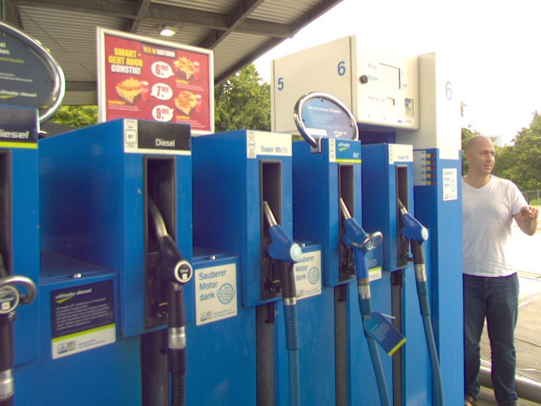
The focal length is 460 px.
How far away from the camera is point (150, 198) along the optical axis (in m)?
1.84

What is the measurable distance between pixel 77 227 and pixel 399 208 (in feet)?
5.50

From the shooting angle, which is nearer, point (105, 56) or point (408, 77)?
point (105, 56)

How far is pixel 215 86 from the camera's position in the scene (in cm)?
159

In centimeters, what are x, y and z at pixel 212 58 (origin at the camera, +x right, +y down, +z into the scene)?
(-19, -46, 149)

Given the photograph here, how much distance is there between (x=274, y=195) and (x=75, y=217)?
1092 millimetres

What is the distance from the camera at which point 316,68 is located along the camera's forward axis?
6.61 feet

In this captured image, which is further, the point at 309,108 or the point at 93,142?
the point at 93,142

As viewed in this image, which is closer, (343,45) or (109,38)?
(109,38)

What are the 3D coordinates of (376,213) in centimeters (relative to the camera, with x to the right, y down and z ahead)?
(591, 53, 2606)

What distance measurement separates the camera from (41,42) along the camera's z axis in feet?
3.28

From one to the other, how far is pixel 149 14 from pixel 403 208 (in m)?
1.58

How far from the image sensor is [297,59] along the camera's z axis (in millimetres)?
2187

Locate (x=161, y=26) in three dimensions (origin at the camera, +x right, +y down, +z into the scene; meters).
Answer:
(-0.32, -0.50, 1.32)

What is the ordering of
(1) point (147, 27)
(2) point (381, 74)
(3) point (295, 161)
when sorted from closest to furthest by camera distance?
(1) point (147, 27), (3) point (295, 161), (2) point (381, 74)

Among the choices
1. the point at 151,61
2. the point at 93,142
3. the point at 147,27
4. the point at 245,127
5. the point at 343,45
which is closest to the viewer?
the point at 147,27

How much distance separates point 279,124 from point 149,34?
0.52 metres

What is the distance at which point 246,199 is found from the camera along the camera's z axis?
198cm

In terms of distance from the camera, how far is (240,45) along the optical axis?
1.49 metres

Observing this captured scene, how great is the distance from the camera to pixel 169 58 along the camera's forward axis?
53.4 inches

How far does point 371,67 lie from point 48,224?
170 centimetres

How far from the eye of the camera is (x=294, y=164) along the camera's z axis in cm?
176

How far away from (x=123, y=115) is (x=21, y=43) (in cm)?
38
